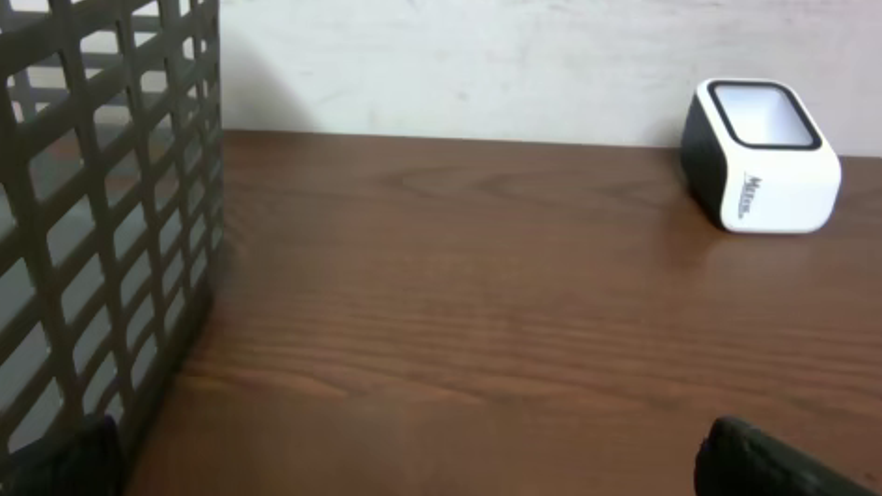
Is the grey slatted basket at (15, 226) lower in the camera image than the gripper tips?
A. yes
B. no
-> B
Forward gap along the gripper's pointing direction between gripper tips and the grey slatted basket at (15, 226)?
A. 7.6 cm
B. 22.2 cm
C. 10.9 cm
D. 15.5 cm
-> A
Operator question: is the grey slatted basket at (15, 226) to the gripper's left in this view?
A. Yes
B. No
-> A
